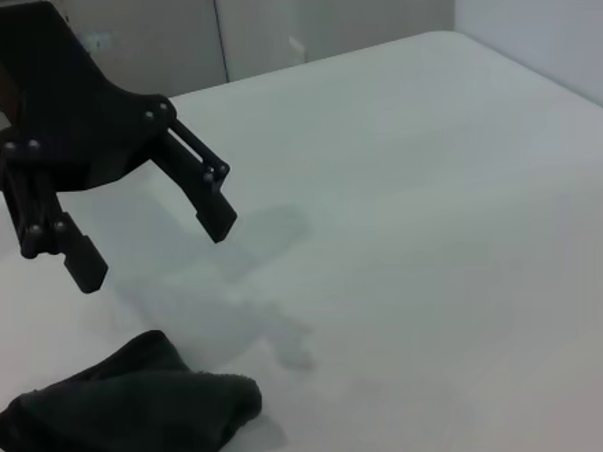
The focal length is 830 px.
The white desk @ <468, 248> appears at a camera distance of 52.4cm.
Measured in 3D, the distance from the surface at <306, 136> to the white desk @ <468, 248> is 19.2cm.
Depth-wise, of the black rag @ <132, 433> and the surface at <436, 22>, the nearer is the black rag @ <132, 433>.
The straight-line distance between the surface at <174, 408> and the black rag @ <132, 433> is 2.3cm.
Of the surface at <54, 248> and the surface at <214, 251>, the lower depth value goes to the surface at <54, 248>.
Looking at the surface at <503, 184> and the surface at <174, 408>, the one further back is the surface at <503, 184>.
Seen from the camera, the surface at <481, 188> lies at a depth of 58.0cm.
